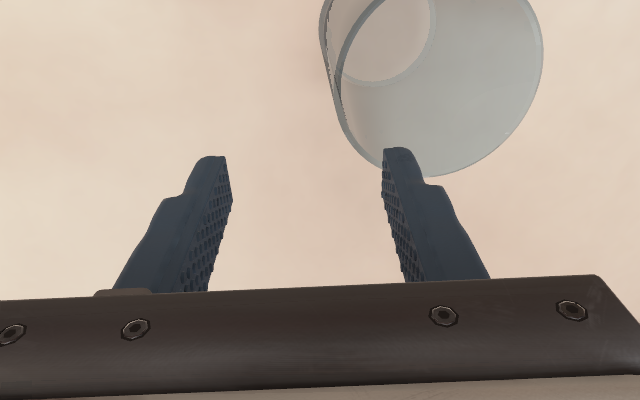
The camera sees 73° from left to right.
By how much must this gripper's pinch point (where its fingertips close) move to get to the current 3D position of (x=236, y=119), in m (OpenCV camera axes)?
(-0.047, -0.041, 0.107)

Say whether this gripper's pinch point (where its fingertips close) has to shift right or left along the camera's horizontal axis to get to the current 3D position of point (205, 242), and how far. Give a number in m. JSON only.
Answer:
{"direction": "left", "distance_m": 0.028}

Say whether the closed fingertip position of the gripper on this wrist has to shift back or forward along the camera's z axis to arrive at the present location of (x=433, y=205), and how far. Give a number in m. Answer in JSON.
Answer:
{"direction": "back", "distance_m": 0.042}

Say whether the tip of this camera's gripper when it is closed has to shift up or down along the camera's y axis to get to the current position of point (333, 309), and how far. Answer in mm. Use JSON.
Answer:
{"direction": "down", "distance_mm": 28}

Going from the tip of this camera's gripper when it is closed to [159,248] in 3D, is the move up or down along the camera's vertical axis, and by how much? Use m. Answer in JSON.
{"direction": "down", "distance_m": 0.022}

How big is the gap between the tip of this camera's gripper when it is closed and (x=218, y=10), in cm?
12.9

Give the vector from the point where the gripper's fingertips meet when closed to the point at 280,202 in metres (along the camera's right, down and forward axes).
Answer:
(-0.022, 0.011, 0.141)

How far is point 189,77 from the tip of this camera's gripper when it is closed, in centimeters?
13.1

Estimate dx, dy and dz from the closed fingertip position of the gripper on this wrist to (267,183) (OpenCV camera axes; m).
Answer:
(-0.030, -0.002, 0.132)

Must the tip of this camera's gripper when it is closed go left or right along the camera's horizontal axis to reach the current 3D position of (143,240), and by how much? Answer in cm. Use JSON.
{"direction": "left", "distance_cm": 4.1}

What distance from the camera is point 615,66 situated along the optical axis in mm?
274

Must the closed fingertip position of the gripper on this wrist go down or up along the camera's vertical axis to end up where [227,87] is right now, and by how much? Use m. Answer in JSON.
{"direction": "up", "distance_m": 0.058}

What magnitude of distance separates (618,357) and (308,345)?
4.5 centimetres

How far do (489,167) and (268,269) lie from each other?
17.9 cm

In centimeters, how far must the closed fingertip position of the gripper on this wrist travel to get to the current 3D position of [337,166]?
13.2

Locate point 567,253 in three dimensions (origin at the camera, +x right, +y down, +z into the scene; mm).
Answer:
(203, 44, 355)

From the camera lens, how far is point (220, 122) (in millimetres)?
270

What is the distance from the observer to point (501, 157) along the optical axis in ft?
0.990

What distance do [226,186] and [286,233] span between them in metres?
0.167

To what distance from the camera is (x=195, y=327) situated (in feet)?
0.232
